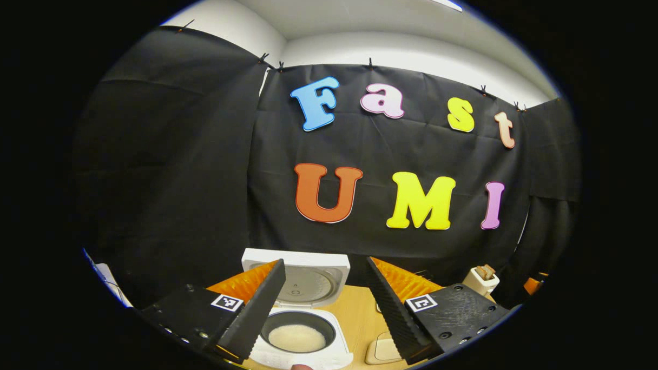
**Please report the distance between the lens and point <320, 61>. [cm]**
Roughly 77 centimeters.

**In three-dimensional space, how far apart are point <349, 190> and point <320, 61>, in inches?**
They're about 34 inches apart.

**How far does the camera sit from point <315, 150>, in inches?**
Approximately 31 inches.

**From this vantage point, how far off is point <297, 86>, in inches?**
Point <297, 86> sits about 31 inches away.

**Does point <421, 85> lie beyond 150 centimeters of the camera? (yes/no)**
No

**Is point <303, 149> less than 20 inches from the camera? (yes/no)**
No

